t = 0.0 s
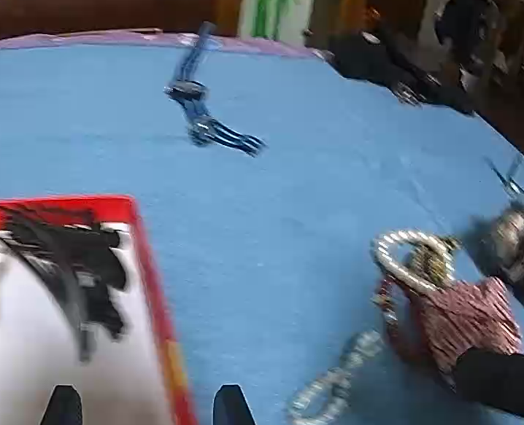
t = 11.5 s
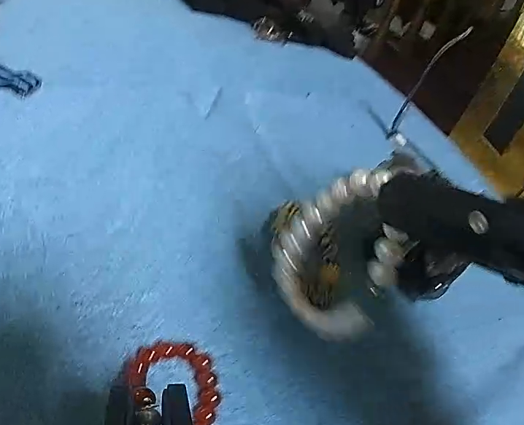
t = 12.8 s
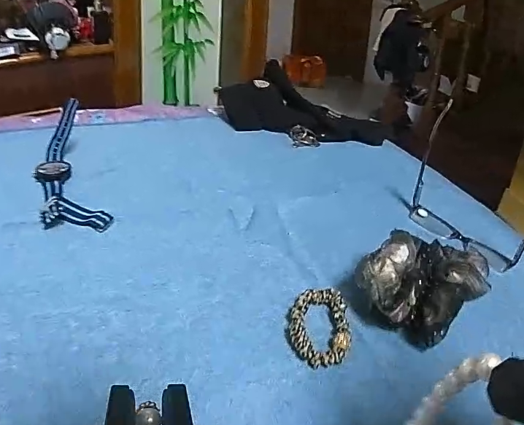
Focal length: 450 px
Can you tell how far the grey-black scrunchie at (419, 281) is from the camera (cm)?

Approx. 30 cm

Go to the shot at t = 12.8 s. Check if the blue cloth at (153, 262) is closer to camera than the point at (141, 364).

No

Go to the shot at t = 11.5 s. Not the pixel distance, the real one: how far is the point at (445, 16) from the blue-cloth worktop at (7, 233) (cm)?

Approx. 336 cm

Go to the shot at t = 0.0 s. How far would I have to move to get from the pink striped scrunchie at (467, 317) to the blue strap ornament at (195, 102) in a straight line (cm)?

Approx. 33 cm

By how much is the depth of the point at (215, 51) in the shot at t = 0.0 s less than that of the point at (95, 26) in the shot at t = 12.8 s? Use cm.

12 cm

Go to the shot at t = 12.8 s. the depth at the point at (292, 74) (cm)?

Approx. 431 cm

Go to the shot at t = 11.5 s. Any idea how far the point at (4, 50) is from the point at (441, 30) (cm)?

Approx. 322 cm

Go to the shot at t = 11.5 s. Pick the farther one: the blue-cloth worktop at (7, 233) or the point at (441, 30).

The point at (441, 30)

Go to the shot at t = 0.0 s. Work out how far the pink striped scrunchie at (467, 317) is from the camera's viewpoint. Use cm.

Approx. 26 cm

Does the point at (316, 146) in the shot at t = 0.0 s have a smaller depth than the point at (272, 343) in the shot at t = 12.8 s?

No

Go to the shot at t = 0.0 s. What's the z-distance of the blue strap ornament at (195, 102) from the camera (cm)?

Approx. 46 cm

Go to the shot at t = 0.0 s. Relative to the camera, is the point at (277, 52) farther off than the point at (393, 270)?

Yes

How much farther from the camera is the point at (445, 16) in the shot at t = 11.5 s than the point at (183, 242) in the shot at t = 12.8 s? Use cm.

245 cm

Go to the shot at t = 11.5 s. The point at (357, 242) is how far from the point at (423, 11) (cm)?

Approx. 321 cm

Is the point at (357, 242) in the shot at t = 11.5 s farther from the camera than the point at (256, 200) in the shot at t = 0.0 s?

No

